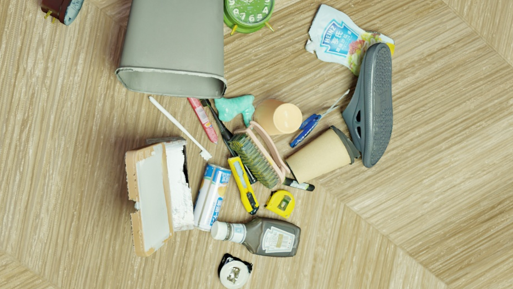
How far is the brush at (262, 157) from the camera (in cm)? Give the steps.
Opposite edges: (239, 129), (280, 183)
Actual span parallel to the image plane ≈ 14.1 cm
Span in pixels = √((280 - 239)² + (183 - 129)²) = 68 px
Focal length ≈ 510 px
Depth = focal length × actual span / span in pixels = 510 × 14.1 / 68 = 105.8 cm
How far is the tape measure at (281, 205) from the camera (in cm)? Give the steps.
Opposite edges: (270, 196), (294, 208)
Actual span parallel to the image plane ≈ 5.8 cm
Span in pixels = √((294 - 270)² + (208 - 196)²) = 27 px
Depth = focal length × actual span / span in pixels = 510 × 5.8 / 27 = 109.6 cm
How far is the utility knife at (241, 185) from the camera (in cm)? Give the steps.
Opposite edges: (232, 157), (254, 214)
Actual span parallel to the image plane ≈ 12.7 cm
Span in pixels = √((254 - 232)² + (214 - 157)²) = 61 px
Depth = focal length × actual span / span in pixels = 510 × 12.7 / 61 = 106.2 cm
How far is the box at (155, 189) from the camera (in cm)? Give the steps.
Opposite edges: (149, 139), (159, 248)
Actual span parallel to the image plane ≈ 20.1 cm
Span in pixels = √((159 - 149)² + (248 - 139)²) = 109 px
Depth = focal length × actual span / span in pixels = 510 × 20.1 / 109 = 94.0 cm
